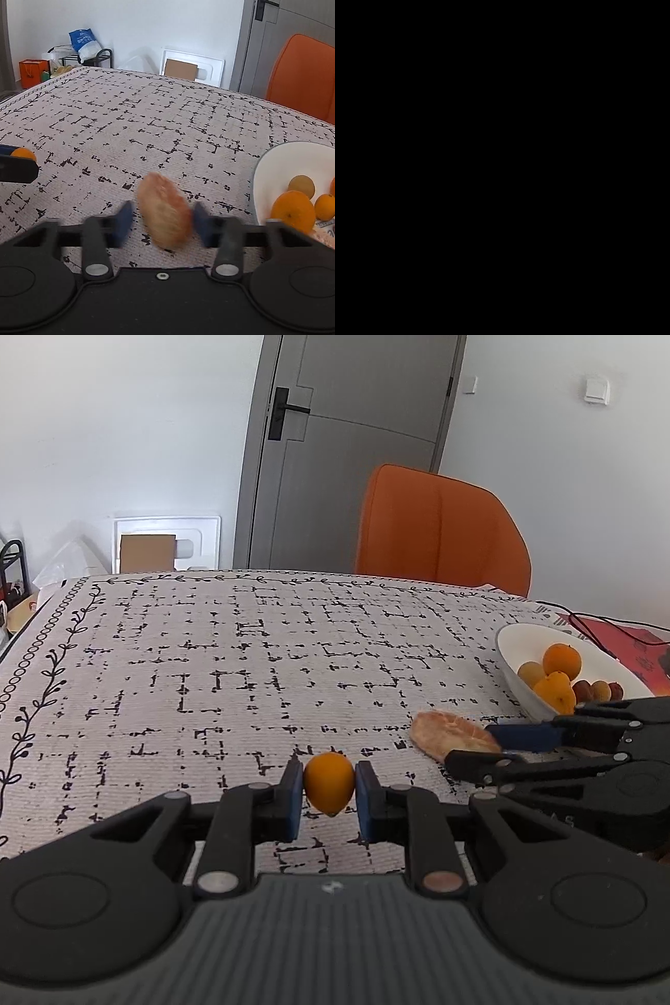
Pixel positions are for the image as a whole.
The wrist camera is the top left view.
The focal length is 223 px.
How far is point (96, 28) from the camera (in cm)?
167.1
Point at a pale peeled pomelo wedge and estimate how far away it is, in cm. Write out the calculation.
Position in the image: (164, 214)
Edge pixels: (143, 219), (187, 201)
Span in pixels = √((187 − 143)² + (219 − 201)²) = 48 px
Real span ≈ 3.0 cm
Depth = focal length × real span / span in pixels = 223 × 3.0 / 48 = 13.9 cm
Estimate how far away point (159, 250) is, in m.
0.146
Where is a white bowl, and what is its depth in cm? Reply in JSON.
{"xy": [272, 165], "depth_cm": 18.1}
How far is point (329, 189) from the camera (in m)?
0.187
